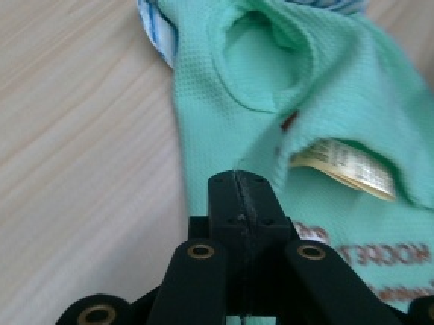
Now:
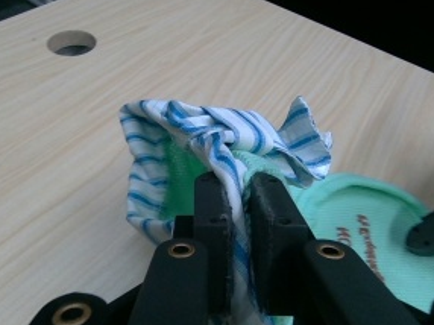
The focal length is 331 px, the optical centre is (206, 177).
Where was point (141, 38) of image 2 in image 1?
out of view
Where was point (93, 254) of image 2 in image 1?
[83, 206]
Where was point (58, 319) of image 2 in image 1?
on the gripper
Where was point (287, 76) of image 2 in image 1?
out of view
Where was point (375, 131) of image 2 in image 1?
out of view
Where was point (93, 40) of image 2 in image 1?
out of view
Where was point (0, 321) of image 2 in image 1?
out of view
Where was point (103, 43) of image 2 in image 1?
out of view
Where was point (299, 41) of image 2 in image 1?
out of view
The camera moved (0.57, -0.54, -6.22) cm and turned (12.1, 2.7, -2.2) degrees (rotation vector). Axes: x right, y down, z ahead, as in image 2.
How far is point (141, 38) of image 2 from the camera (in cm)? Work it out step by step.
Match in image 1: out of view, so can't triangulate
Estimated depth ≈ 36.1 cm
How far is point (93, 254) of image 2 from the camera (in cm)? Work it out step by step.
Match in image 1: (83, 206)
Lens distortion: small
Without the rotation = (83, 206) rotated by (-12.1, -2.7, 2.2) degrees = (57, 275)
Disparity in x = 57 - 93 = -36 px
Pixels from centre = 57 - 206 = -149 px
Depth = (focal length * move right - pixels from centre * move ahead) / disparity = (331 * 0.57 - (-149) * (-6.22)) / (-36) = (188.67 - 926.78) / (-36) = -738.11 / (-36) = 20.5 cm
